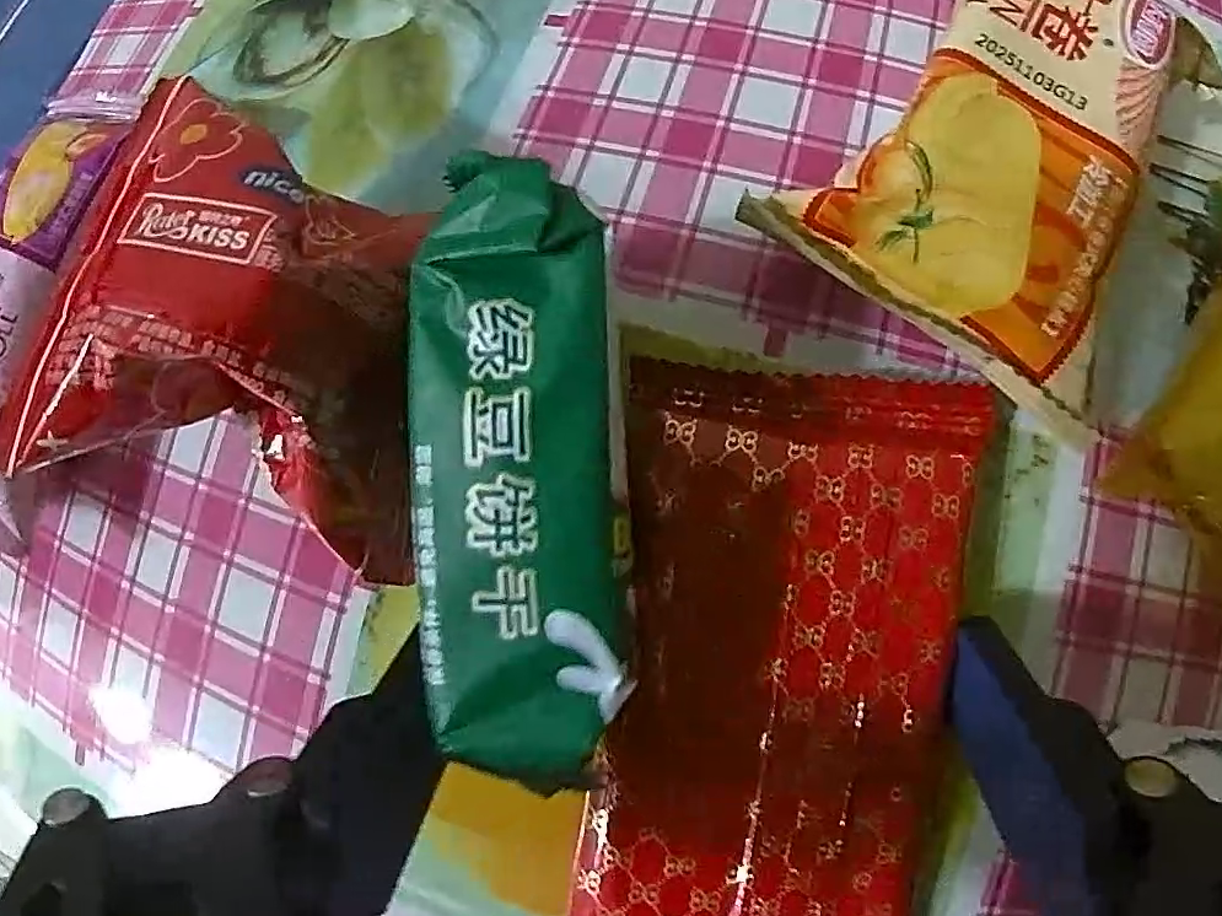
What's the minimum gripper opening that fits around the green packet near (510, 286)? (Unit: millimetres) Number only.
=> 23
From the green packet near (510, 286), how far is the red patterned wafer packet near (216, 286)? (Unit: millimetres) Number only.
=> 43
